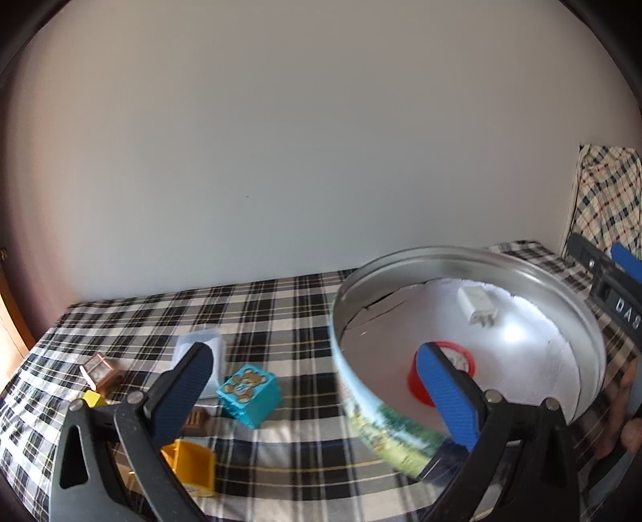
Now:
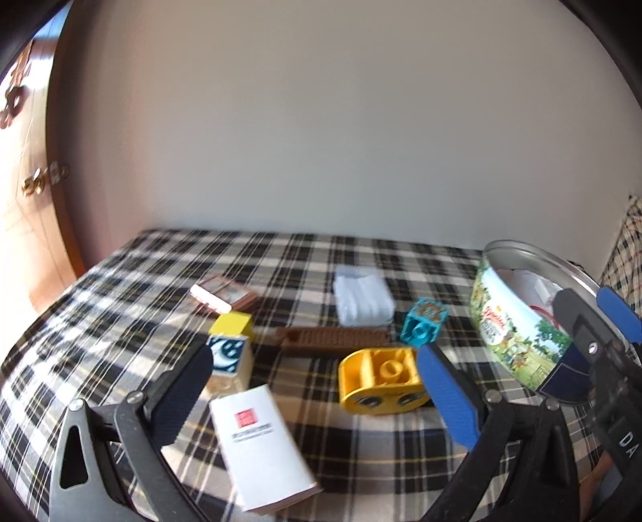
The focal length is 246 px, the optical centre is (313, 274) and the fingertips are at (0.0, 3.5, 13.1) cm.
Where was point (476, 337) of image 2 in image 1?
[334, 402]
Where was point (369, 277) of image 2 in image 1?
[217, 337]
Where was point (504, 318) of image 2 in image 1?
[348, 390]
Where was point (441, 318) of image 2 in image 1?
[254, 394]
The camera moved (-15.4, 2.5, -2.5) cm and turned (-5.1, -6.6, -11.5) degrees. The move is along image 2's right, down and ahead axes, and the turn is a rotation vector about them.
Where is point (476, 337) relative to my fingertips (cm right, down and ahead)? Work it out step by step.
Same point in image 1: (334, 402)
Lens distortion: too large to triangulate
Depth by eye: about 21.2 cm
Right of the camera: about 17.2 cm
Down from the camera: about 6.7 cm
Offset = (right, down, depth) - fingertips = (17.2, 6.7, 21.2) - (0.0, 3.5, 13.1) = (17.2, 3.2, 8.1) cm
Between the fingers? no
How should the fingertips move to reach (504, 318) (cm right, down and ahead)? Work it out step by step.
Same point in image 1: (348, 390)
Lens distortion: too large to triangulate
Depth by eye: about 17.6 cm
Right of the camera: about 17.9 cm
Down from the camera: about 4.1 cm
Offset = (right, down, depth) - fingertips = (17.9, 4.1, 17.6) - (0.0, 3.5, 13.1) = (17.9, 0.6, 4.5) cm
Between the fingers? no
